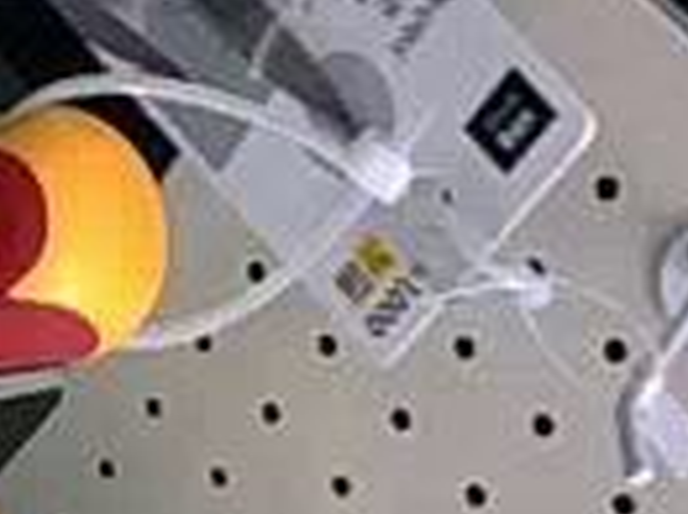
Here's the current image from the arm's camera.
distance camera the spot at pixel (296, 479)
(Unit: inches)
13.6 in
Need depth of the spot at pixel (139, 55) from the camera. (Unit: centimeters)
25.0 cm
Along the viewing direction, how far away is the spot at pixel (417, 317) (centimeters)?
23.3 cm
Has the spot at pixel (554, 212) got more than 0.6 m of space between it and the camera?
No
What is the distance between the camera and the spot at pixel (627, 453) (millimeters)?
280 mm
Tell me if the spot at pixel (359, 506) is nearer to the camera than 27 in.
Yes
